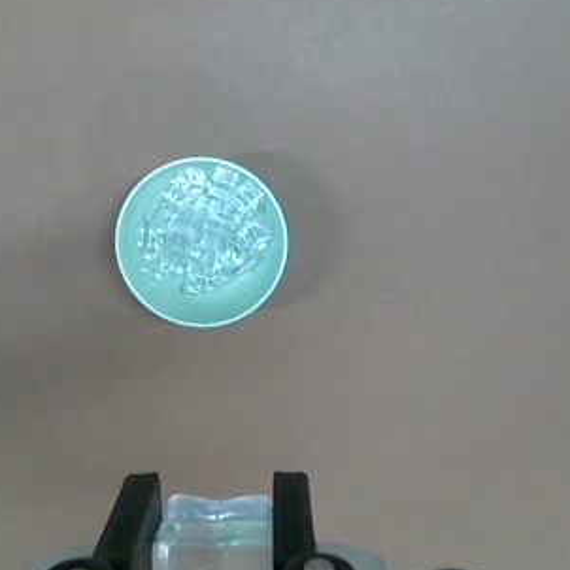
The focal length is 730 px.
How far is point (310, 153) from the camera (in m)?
0.60
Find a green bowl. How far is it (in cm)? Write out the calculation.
Position in the image: (217, 308)
Opposite edges: (116, 242), (287, 242)
Apparent span = 287 - 116 = 171 px
Actual span ~ 13.6 cm
Depth = focal length * actual span / apparent span = 730 * 13.6 / 171 = 58.1 cm
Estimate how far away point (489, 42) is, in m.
0.59
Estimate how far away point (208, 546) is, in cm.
14.5
